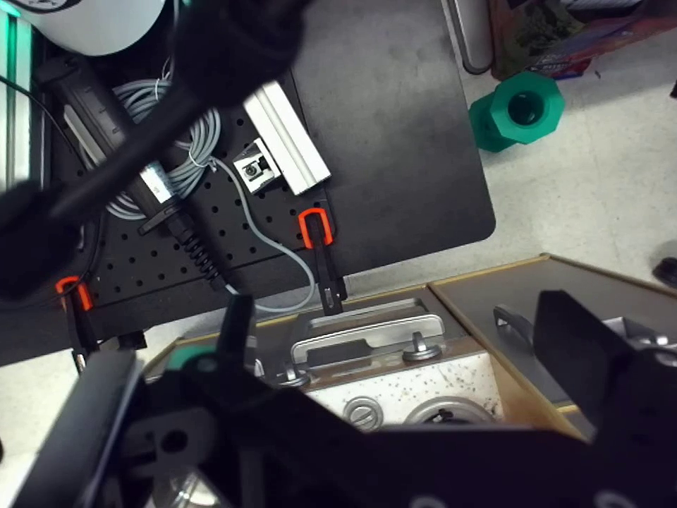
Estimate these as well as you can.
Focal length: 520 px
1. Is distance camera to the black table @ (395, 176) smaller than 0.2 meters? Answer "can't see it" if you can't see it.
no
